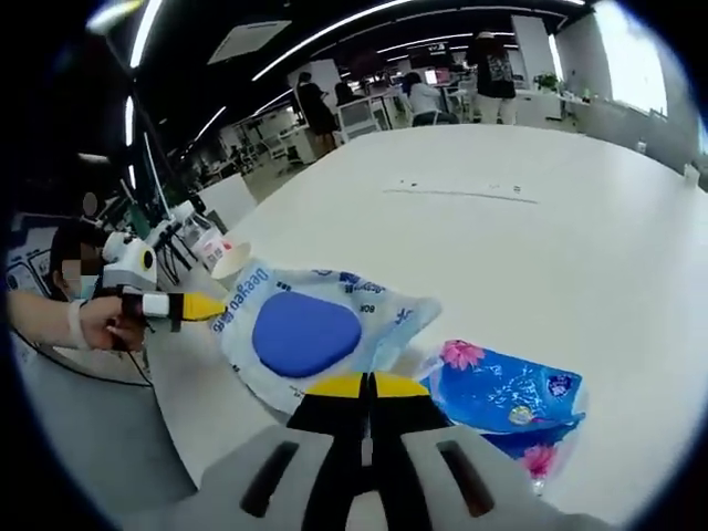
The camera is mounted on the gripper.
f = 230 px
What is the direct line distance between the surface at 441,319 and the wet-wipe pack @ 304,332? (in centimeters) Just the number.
12.9
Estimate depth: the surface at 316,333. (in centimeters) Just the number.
16.8
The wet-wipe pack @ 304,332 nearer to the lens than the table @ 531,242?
yep
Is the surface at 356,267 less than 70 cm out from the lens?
yep
